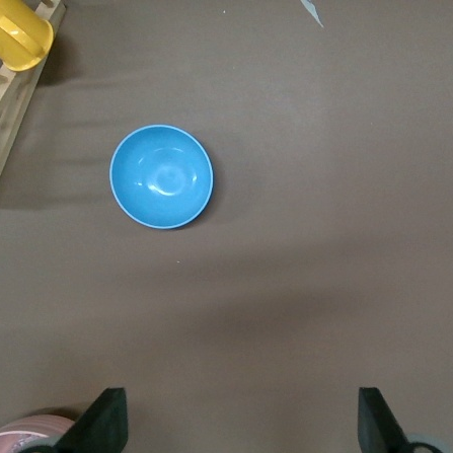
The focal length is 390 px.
**Hey, how wide's the blue bowl?**
Measured across, the blue bowl comes to 135 mm.

**How far does the camera sit from the blue bowl?**
From the lens, the blue bowl is about 550 mm away.

